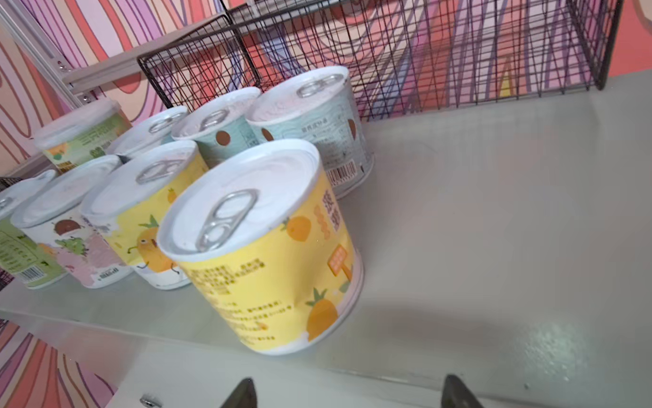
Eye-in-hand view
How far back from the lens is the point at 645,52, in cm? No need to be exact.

Close to 31 centimeters.

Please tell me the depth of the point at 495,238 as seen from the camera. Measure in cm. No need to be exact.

Close to 15 centimeters.

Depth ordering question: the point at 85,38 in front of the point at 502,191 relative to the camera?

No.

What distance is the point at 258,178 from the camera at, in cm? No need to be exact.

15 centimeters.

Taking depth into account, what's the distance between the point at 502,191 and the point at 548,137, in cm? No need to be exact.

roughly 5 centimeters

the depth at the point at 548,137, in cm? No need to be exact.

Somewhere near 18 centimeters.

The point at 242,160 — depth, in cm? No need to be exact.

17 centimeters from the camera.

